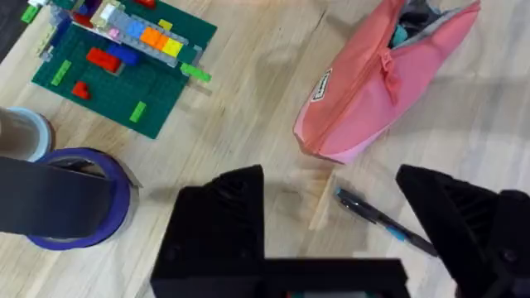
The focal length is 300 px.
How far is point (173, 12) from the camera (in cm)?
37.7
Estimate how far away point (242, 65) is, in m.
0.371
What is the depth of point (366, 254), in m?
0.337
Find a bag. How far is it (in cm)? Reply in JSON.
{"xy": [373, 92], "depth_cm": 28.7}
